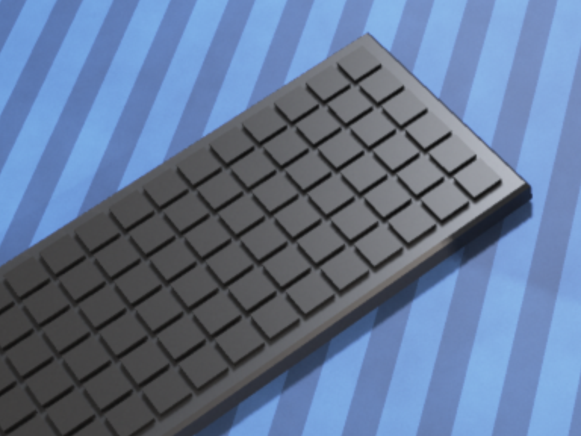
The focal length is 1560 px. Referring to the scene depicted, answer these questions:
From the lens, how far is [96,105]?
2.658 ft

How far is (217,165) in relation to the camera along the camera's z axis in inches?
29.53

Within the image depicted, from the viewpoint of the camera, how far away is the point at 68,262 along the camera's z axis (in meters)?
0.733

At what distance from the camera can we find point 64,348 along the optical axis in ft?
2.316

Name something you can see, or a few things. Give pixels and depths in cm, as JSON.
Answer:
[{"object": "keyboard", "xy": [214, 276], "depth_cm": 71.7}]

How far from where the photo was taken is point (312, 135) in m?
0.750

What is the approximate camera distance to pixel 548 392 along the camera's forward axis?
0.665 metres

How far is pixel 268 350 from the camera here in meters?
0.688
